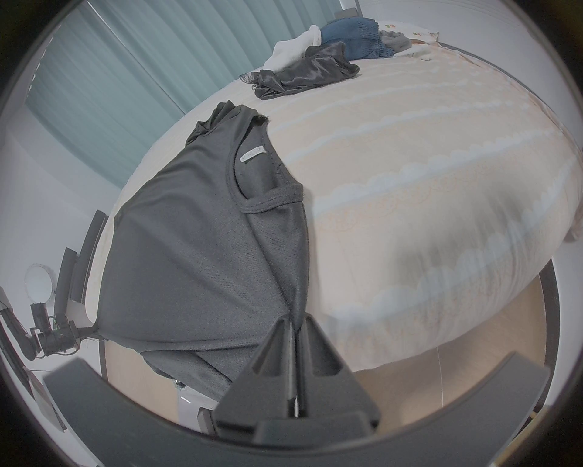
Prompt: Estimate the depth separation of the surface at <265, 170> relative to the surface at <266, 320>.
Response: From the viewpoint, the surface at <265, 170> is farther than the surface at <266, 320> by approximately 58 mm.

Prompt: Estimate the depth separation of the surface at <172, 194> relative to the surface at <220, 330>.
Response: From the viewpoint, the surface at <172, 194> is farther than the surface at <220, 330> by approximately 103 mm.

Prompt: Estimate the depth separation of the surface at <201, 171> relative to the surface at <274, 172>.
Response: From the viewpoint, the surface at <201, 171> is farther than the surface at <274, 172> by approximately 50 mm.

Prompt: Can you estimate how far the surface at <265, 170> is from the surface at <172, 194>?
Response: The Euclidean distance from the surface at <172, 194> to the surface at <265, 170> measures 163 mm.

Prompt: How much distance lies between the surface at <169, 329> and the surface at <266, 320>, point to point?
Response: The 3D distance between the surface at <169, 329> and the surface at <266, 320> comes to 107 mm.

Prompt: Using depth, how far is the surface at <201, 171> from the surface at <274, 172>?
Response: The surface at <201, 171> and the surface at <274, 172> are 126 mm apart.

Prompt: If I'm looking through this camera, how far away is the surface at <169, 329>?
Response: The estimated depth of the surface at <169, 329> from the camera is 111 mm.

